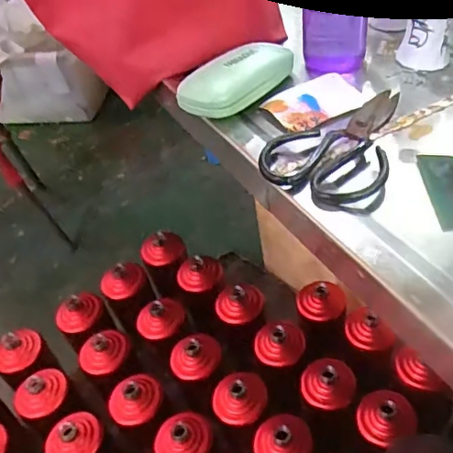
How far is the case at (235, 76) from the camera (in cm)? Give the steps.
Edge pixels: (183, 110), (290, 50)
Physical size ≈ 12.9 cm
Apparent size = √((290 − 183)² + (110 − 50)²) = 123 px
Focal length ≈ 520 px
Distance = focal length × physical size / apparent size = 520 × 12.9 / 123 = 54.5 cm
